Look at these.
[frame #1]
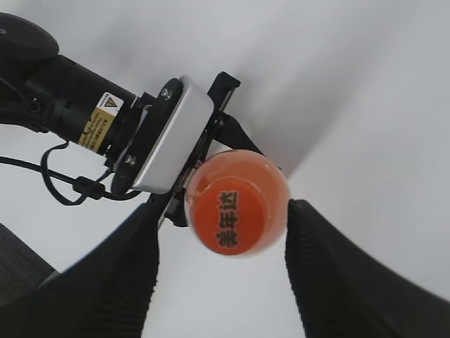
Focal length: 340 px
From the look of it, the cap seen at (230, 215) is 13 centimeters from the camera.
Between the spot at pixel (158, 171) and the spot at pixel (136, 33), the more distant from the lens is the spot at pixel (136, 33).
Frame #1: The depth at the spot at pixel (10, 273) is 108 centimeters.
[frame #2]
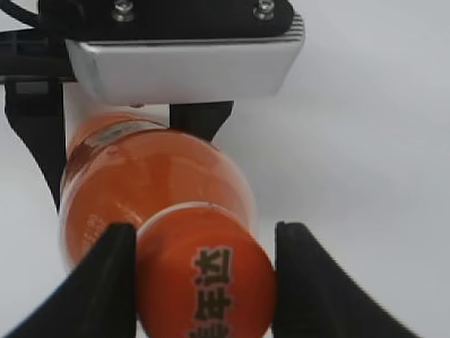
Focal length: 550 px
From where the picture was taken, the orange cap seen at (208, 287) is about 11 centimeters away.
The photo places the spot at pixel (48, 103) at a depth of 24 centimeters.
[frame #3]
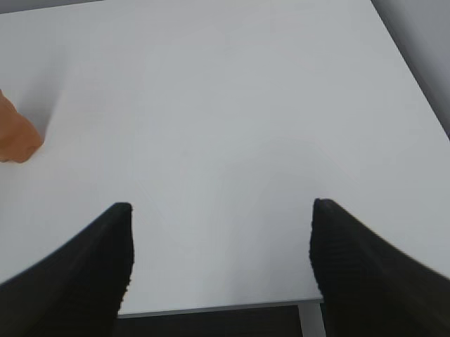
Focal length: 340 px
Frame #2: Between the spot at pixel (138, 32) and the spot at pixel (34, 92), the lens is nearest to the spot at pixel (138, 32).
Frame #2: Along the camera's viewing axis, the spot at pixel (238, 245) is 11 centimeters out.
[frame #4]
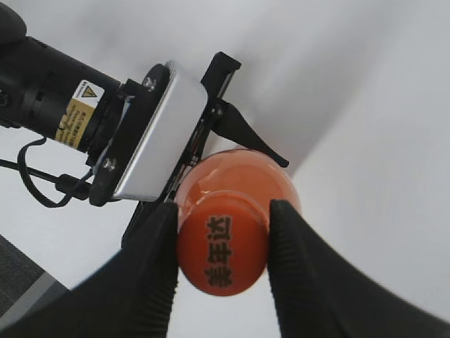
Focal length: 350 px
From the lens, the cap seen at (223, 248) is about 11 centimeters away.
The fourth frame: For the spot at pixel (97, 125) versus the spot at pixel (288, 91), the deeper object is the spot at pixel (288, 91).
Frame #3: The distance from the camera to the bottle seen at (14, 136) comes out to 44 centimeters.
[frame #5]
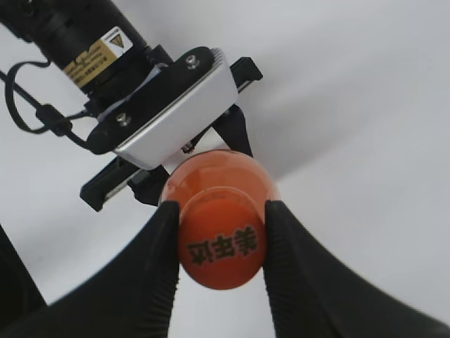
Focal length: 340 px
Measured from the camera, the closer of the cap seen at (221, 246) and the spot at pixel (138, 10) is the cap seen at (221, 246).
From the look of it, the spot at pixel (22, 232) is 35 centimeters from the camera.
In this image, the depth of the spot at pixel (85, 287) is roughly 7 centimeters.
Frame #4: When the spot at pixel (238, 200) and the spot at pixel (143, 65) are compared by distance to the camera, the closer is the spot at pixel (238, 200).
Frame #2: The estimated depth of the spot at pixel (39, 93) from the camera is 24 centimeters.
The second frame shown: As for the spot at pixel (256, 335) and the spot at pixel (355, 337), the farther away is the spot at pixel (256, 335).
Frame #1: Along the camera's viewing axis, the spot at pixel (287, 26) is 37 centimeters out.
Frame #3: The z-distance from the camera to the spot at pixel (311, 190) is 40 centimeters.
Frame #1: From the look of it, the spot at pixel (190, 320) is 38 centimeters from the camera.
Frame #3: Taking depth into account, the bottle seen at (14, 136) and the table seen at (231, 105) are 28 centimeters apart.
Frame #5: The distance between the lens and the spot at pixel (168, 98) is 17 centimeters.
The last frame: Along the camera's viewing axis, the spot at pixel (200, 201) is 11 centimeters out.
